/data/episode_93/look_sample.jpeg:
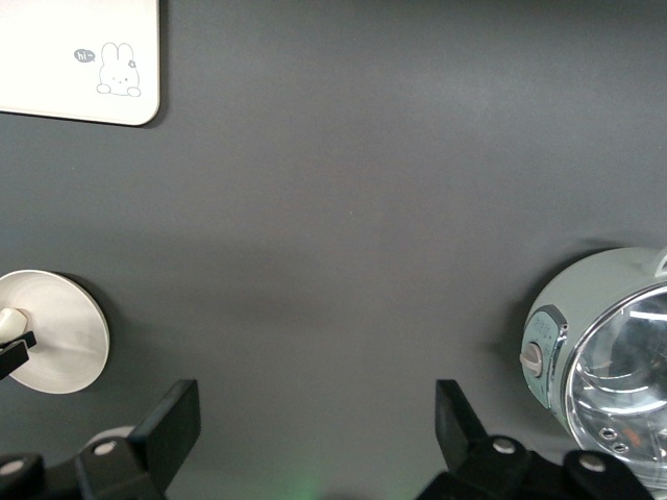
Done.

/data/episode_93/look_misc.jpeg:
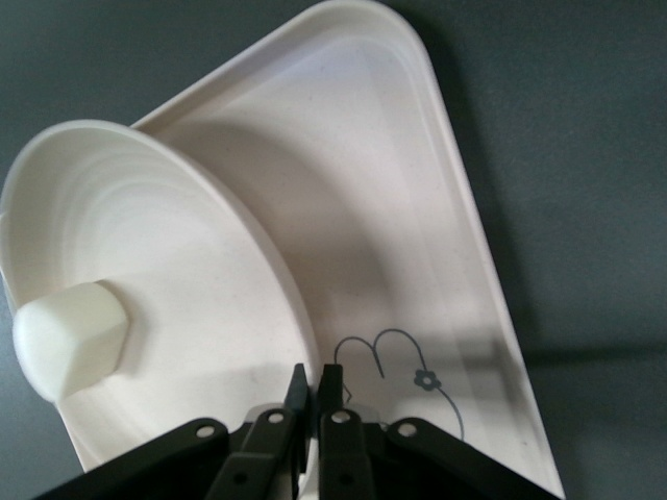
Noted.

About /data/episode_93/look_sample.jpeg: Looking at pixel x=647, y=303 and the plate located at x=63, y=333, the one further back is the plate located at x=63, y=333.
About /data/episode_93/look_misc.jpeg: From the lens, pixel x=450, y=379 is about sixteen centimetres away.
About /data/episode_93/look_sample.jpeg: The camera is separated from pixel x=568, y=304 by forty-five centimetres.
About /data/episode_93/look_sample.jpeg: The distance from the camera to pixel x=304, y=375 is sixty centimetres.
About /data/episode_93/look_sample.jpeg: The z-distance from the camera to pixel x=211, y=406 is sixty-three centimetres.
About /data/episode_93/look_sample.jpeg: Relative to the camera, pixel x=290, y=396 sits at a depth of sixty-one centimetres.
